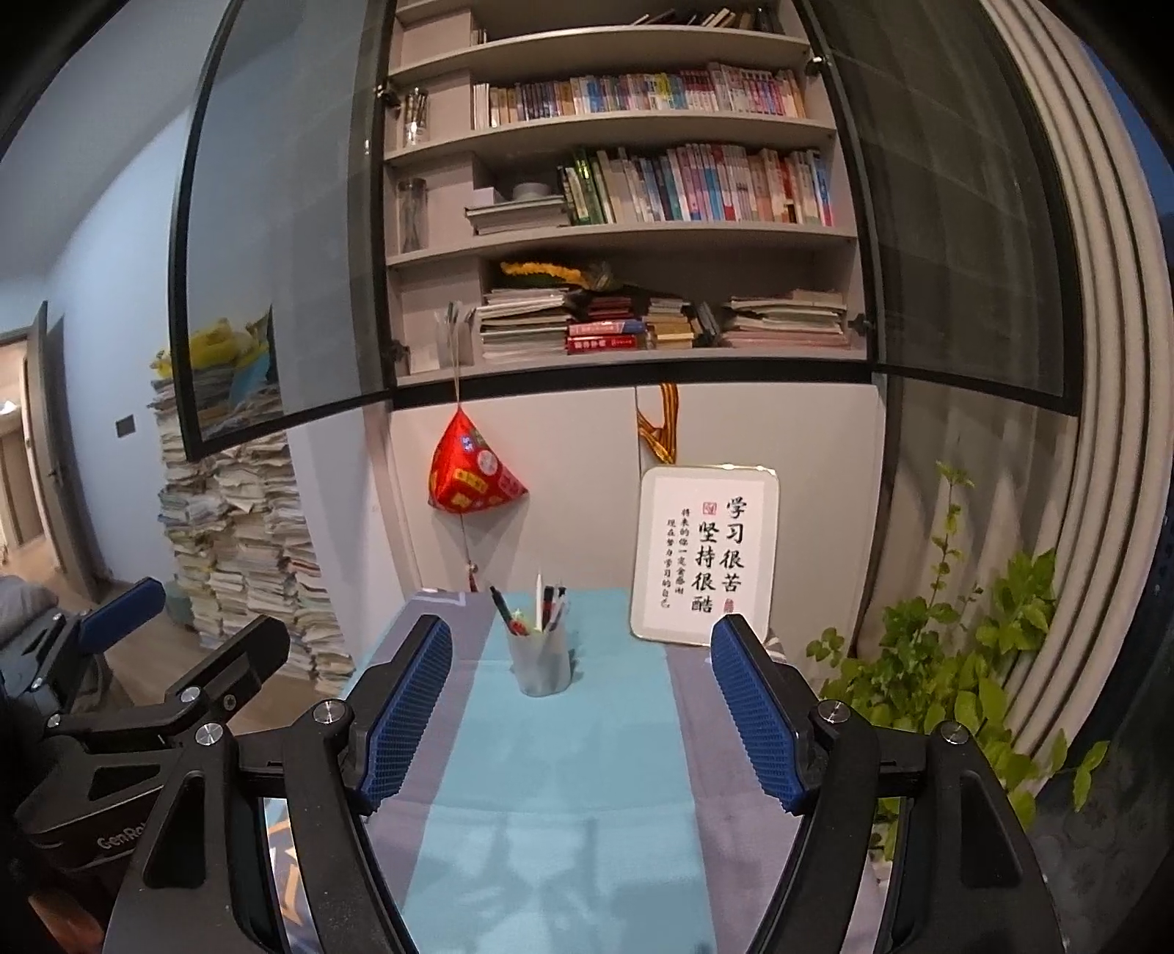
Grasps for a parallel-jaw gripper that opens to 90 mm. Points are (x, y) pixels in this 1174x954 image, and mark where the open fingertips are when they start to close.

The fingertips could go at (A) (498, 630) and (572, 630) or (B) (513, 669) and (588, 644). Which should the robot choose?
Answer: A

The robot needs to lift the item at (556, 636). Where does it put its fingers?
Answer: [[500, 636], [573, 617]]

